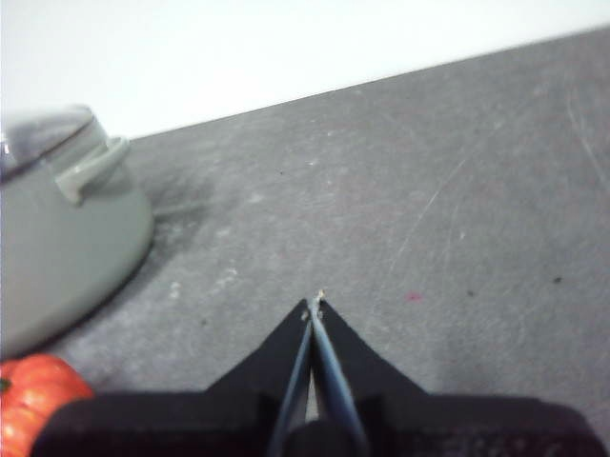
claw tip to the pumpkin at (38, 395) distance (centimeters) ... 20
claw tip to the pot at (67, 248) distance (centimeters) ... 28
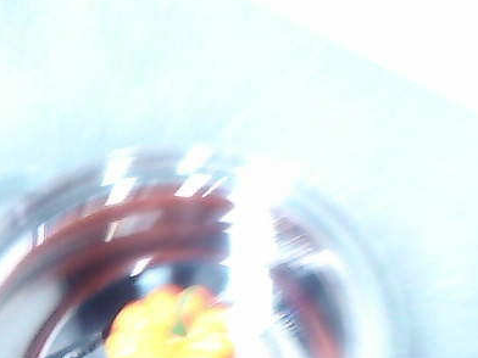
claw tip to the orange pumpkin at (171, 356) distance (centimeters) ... 19
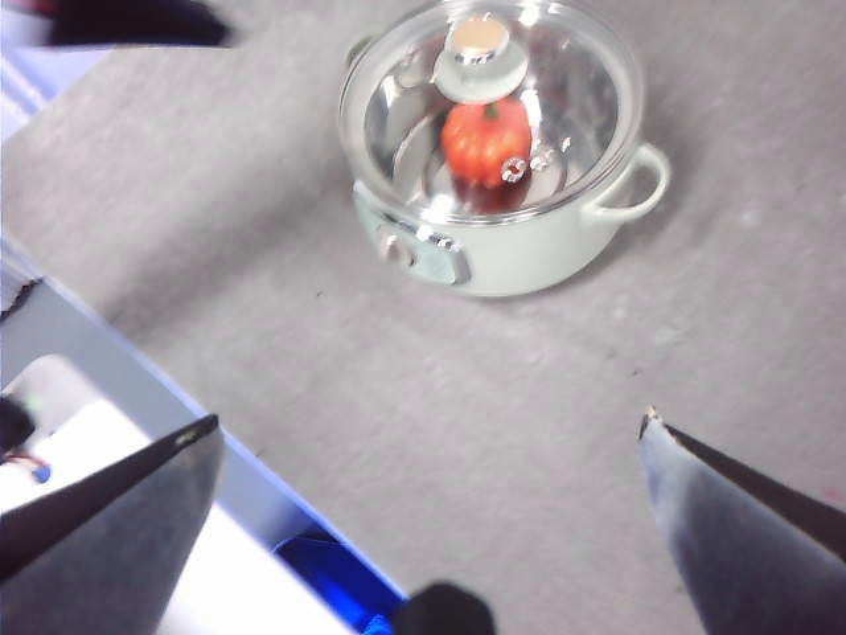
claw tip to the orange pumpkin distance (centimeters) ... 40
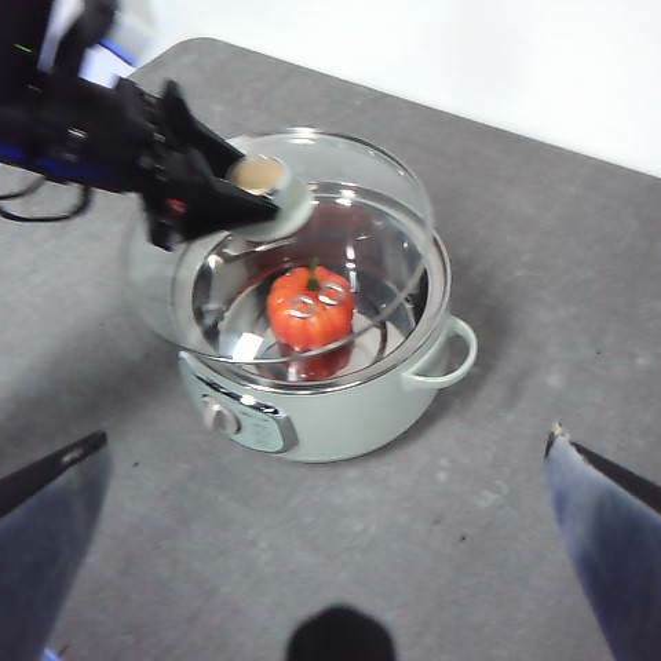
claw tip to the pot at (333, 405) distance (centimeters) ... 34
